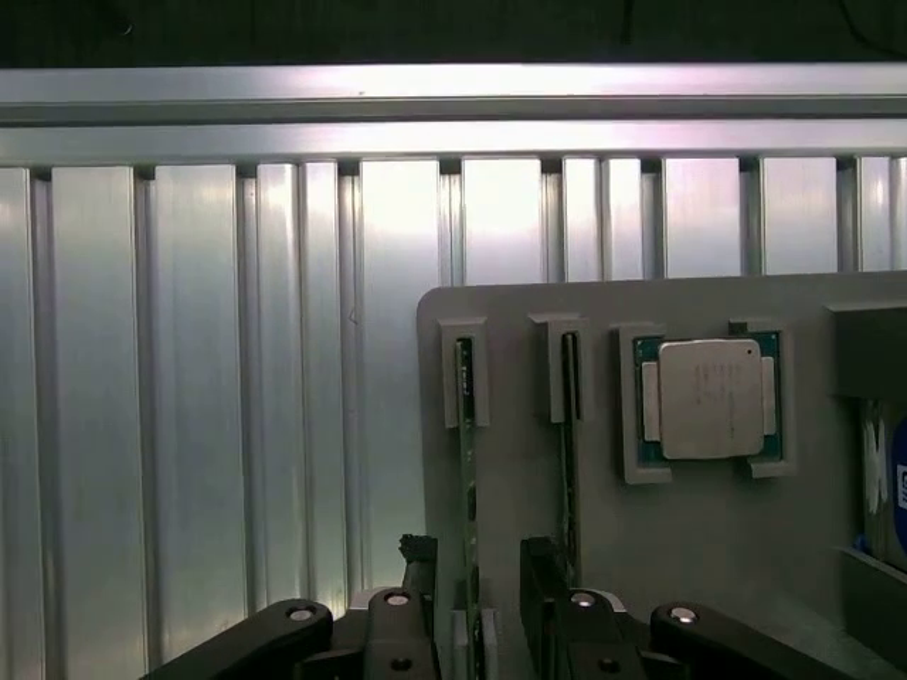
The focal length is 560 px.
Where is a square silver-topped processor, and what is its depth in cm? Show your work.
Pixel: (710, 378)
Opposite edges: (709, 340), (713, 457)
Apparent span = √((713 - 709)² + (457 - 340)²) = 117 px
True span ≈ 4.2 cm
Depth = focal length · true span / apparent span = 560 · 4.2 / 117 = 20.1 cm
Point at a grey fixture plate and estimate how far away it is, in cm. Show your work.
Pixel: (726, 539)
Opposite edges: (426, 477), (861, 475)
Apparent span = √((861 - 426)² + (477 - 475)²) = 435 px
True span ≈ 17.0 cm
Depth = focal length · true span / apparent span = 560 · 17.0 / 435 = 21.9 cm
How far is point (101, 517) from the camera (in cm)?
21.5
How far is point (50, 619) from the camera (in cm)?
21.6
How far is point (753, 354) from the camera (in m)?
0.200
